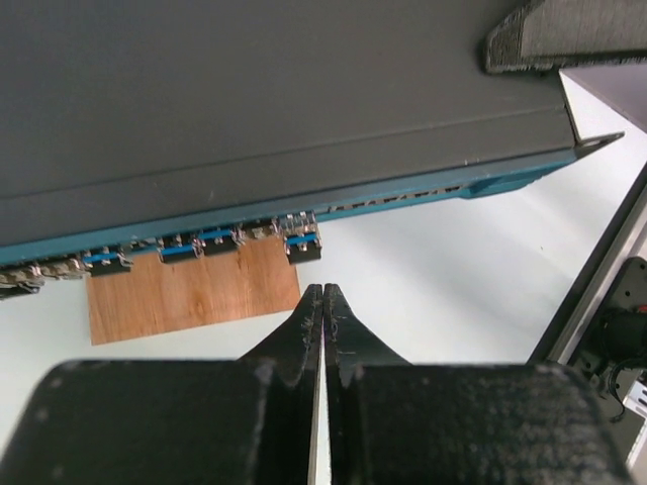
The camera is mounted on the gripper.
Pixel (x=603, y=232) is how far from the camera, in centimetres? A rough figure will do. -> 48 cm
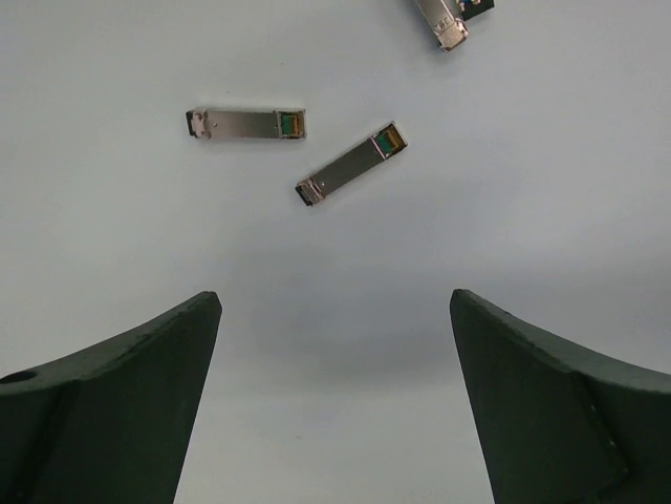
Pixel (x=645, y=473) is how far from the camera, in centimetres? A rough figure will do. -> 6 cm
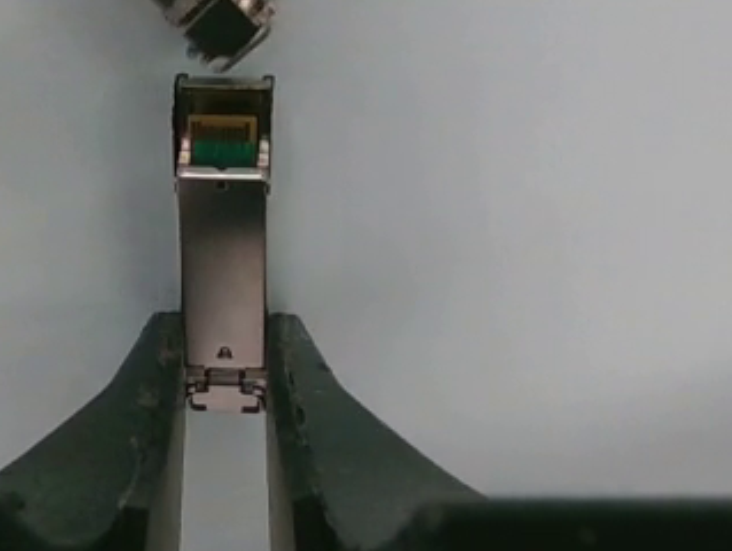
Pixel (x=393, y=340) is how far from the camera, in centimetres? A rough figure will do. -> 16 cm
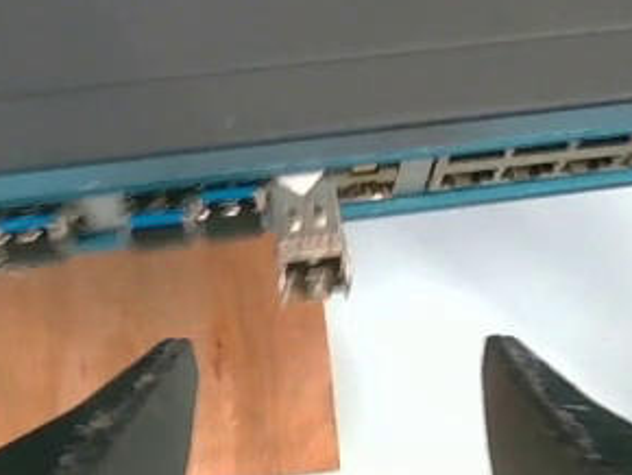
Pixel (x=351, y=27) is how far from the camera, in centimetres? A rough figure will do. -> 17 cm
